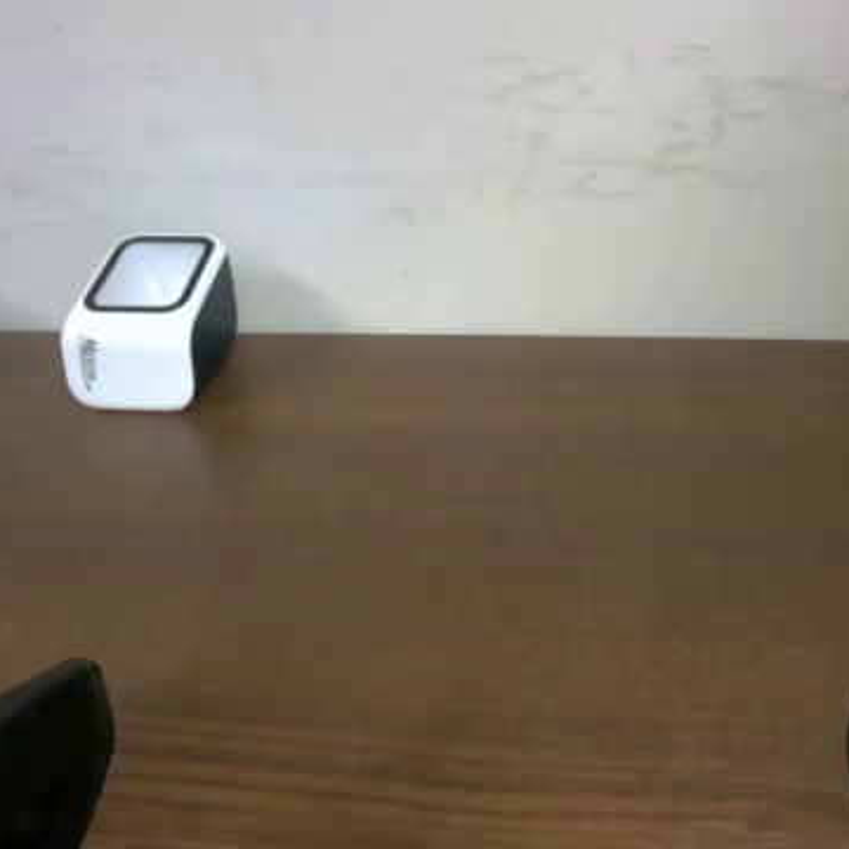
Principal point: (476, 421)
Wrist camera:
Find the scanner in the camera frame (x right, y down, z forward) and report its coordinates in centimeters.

[-21.4, -6.7, 50.3]

